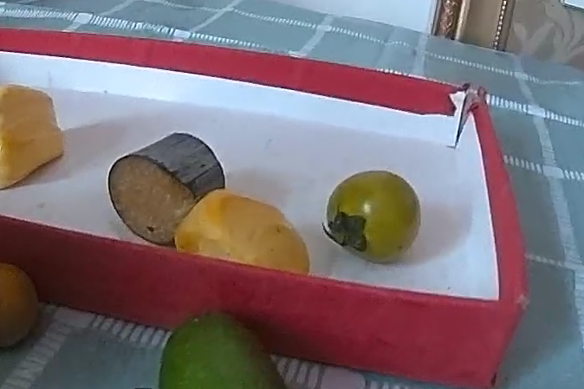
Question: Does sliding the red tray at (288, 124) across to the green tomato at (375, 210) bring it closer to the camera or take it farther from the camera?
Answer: closer

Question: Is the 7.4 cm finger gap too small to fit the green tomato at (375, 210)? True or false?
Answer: false

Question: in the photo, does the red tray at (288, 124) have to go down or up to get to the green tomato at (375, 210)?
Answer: down

